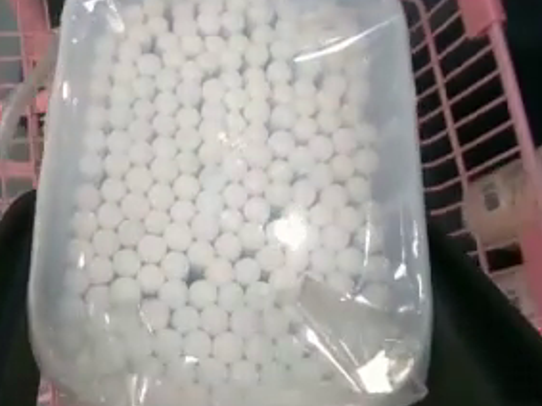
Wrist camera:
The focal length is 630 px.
camera-to-surface at (541, 100) distance ... 71.0 cm
estimated depth of the surface at (504, 244) ... 64.6 cm
line length the surface at (504, 244) to the surface at (541, 100) ... 16.9 cm
Distance (the surface at (475, 213), the surface at (464, 180)) ... 4.0 cm
